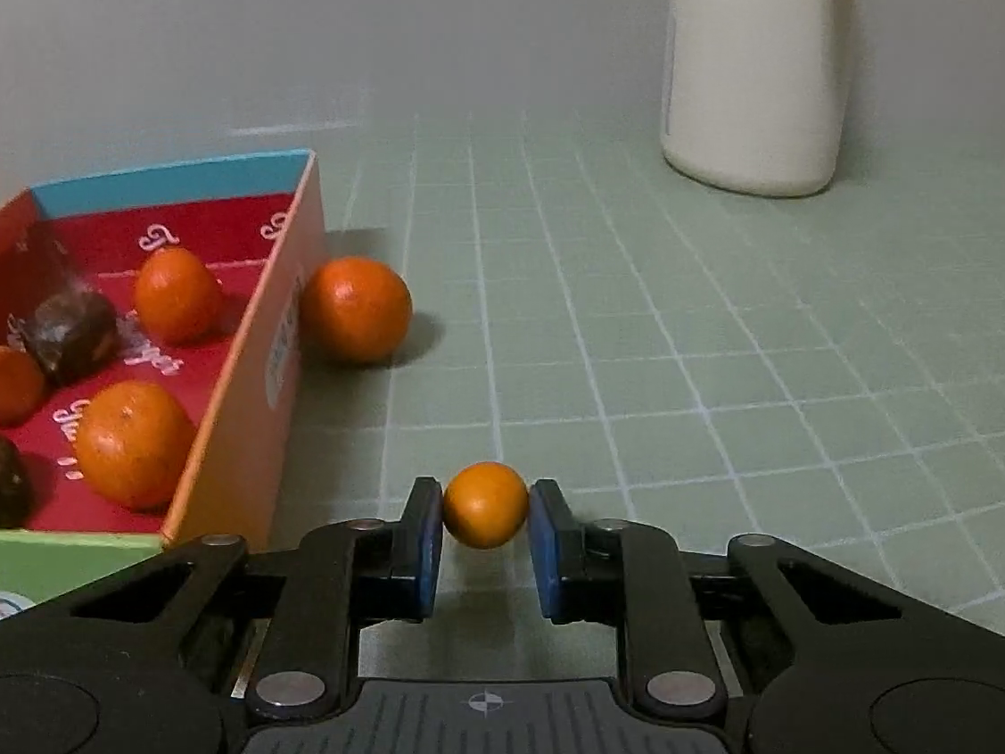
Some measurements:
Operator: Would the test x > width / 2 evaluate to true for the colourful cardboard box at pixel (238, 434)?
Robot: no
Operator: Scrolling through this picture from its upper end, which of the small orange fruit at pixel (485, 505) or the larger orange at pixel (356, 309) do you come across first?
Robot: the larger orange
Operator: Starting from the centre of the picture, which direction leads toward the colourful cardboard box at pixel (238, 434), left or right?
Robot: left
